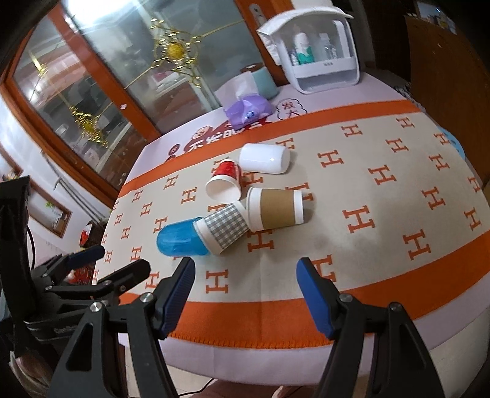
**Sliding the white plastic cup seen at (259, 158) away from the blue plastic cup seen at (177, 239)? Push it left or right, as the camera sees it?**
Right

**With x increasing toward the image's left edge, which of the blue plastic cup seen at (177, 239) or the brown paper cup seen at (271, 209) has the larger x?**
The blue plastic cup

